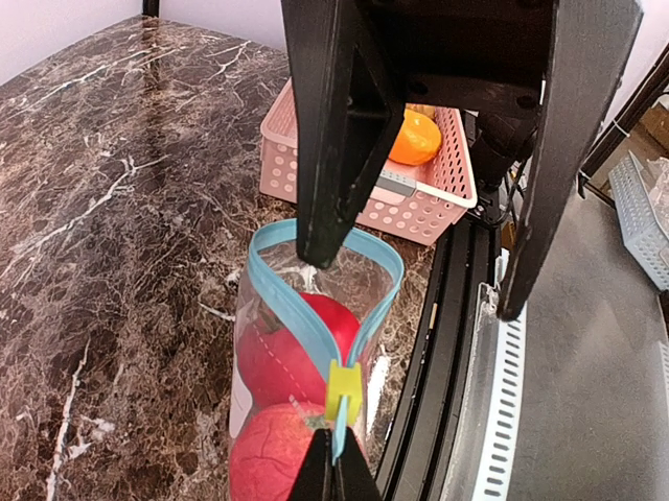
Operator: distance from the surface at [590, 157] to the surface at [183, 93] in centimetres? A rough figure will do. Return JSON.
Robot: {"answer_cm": 74}
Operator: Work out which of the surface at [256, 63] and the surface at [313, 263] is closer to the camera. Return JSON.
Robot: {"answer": "surface at [313, 263]"}
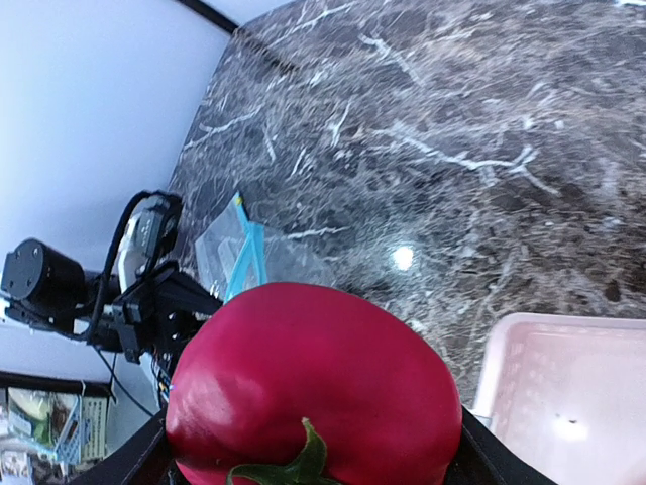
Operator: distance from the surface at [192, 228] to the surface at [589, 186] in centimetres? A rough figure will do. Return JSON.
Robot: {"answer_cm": 60}
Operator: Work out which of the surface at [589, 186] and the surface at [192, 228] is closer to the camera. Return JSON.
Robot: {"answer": "surface at [589, 186]"}
